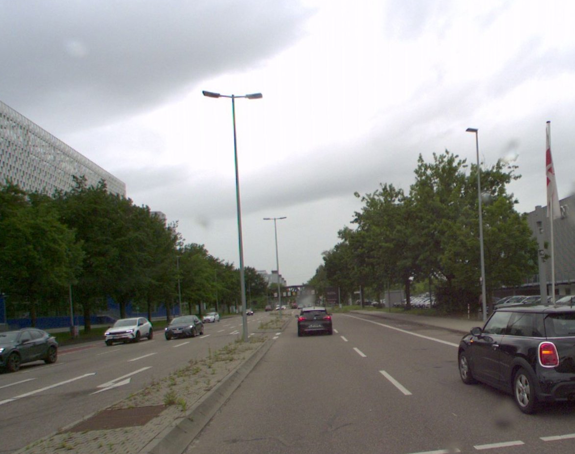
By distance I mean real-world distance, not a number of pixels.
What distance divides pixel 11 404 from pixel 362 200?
28996mm

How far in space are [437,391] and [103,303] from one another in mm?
52891

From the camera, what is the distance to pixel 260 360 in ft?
46.8

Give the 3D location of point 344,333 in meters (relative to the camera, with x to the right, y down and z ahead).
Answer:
(3.04, 5.45, 24.54)

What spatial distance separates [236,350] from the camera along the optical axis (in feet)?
54.5

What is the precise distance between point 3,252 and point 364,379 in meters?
32.3

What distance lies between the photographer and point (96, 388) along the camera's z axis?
1206 cm

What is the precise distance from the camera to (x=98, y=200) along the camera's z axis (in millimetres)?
59233

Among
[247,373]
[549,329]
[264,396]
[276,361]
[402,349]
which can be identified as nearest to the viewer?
[549,329]

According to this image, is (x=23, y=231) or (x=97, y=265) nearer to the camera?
(x=23, y=231)

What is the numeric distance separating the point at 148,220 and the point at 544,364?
214ft

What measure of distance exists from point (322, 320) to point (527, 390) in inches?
695

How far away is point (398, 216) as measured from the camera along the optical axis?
34.9m

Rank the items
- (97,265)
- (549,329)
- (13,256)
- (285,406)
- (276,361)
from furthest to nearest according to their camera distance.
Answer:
(97,265) → (13,256) → (276,361) → (285,406) → (549,329)

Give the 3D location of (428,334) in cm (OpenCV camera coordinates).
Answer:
(645, 478, 2065)

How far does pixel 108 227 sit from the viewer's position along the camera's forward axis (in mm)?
62888

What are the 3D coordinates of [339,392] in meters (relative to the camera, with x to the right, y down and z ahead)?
(0.90, 2.82, 8.02)

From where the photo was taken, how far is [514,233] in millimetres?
23938

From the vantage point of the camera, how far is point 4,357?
19.2m

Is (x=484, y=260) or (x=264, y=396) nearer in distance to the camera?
(x=264, y=396)

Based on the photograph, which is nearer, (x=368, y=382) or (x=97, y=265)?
(x=368, y=382)

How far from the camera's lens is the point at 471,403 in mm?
6269

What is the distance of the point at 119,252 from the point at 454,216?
36.5 metres
